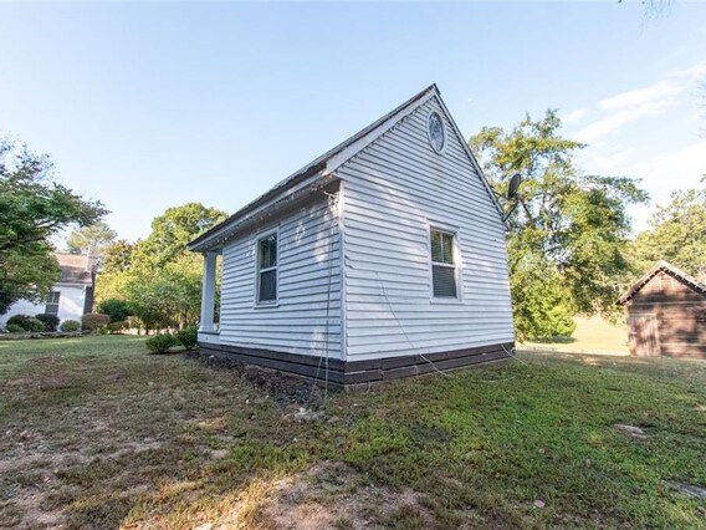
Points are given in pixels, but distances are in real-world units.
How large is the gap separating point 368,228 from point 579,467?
396 centimetres

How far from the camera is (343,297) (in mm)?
5210

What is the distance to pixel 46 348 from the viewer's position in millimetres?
10744

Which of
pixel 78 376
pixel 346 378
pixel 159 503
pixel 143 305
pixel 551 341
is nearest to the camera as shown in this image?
pixel 159 503

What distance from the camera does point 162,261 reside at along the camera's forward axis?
31456 mm

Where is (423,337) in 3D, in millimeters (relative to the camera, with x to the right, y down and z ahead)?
(1236, 1273, 6295)

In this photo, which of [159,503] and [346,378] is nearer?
[159,503]

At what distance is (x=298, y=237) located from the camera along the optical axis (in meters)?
6.38

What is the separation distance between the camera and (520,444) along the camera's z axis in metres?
3.34

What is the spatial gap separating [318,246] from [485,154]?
772 inches

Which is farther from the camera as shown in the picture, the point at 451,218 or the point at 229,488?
the point at 451,218

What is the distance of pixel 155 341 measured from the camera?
9.56 metres

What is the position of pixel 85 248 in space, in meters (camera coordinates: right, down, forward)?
(-36.06, -2.29, 47.79)

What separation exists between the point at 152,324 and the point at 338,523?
70.6 feet

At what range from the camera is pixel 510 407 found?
4.53m

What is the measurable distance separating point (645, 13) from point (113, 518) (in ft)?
24.9

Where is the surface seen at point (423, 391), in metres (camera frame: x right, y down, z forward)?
(1.02, 1.82, 5.17)

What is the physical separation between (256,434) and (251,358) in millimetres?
4019

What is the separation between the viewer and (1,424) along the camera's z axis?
3888 mm

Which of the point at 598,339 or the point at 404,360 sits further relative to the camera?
the point at 598,339

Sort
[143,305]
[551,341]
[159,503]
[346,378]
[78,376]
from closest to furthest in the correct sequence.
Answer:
1. [159,503]
2. [346,378]
3. [78,376]
4. [143,305]
5. [551,341]

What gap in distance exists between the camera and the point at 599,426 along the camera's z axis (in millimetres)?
3917

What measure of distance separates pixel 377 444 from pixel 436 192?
5.23 meters
